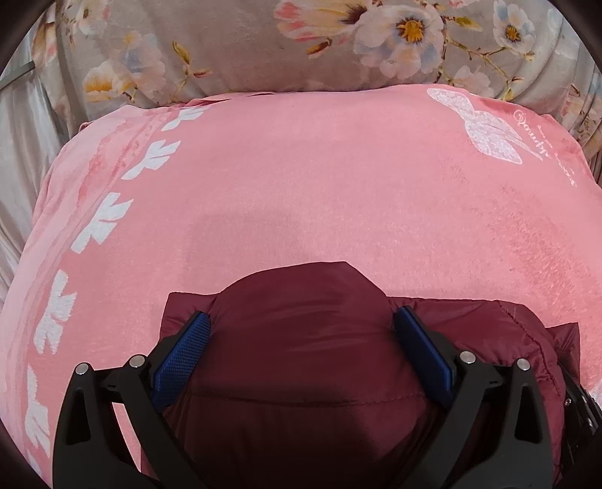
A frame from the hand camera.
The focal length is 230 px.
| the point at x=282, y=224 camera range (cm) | 19.3 |
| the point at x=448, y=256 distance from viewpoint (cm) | 15.0 |
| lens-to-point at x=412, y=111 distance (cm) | 30.6 |
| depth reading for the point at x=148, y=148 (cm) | 34.9 |
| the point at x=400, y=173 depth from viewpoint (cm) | 21.8 |
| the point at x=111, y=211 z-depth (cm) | 24.7 |
